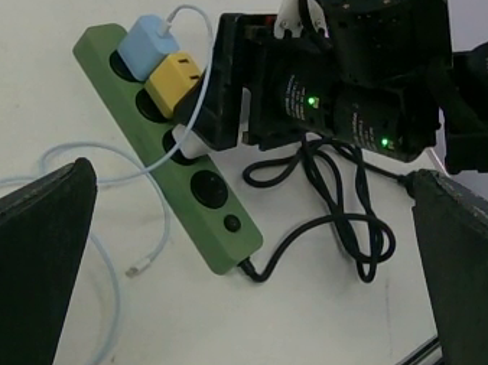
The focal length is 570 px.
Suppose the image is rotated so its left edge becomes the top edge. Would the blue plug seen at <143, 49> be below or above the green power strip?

above

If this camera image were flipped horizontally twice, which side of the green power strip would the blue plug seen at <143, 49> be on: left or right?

left

